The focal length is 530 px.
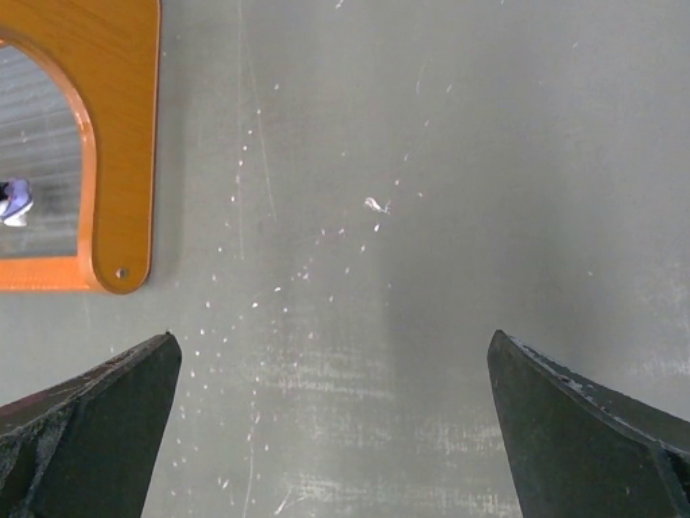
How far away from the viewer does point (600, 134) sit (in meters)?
0.209

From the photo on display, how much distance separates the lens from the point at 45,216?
0.349 metres

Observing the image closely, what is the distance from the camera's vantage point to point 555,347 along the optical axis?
0.209m

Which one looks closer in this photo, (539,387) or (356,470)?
(539,387)

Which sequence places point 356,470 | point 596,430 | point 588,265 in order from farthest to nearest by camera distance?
point 356,470 > point 588,265 > point 596,430

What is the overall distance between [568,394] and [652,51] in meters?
0.166

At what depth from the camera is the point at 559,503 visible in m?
0.102

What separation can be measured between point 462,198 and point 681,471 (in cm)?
17.2

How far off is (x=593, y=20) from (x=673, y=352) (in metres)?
0.134

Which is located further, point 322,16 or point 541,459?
point 322,16

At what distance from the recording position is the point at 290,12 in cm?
27.8

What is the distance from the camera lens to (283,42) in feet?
0.914

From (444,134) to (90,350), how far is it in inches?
9.65

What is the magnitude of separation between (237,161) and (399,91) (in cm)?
9.4

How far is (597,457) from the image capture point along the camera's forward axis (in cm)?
8.8

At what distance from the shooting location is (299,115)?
0.886 ft

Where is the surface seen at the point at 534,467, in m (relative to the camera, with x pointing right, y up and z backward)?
(0.042, -0.046, -0.115)

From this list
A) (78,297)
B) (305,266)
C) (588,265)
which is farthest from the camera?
(78,297)

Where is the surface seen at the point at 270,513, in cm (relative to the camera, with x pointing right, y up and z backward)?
(-3.7, -12.7, -25.8)

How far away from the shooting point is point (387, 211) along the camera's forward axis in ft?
0.804

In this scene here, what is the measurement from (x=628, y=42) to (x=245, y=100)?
18.2cm

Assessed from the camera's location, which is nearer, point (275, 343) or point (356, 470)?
point (356, 470)

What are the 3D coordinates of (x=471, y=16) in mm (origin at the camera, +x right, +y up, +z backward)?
(56, 107, -236)
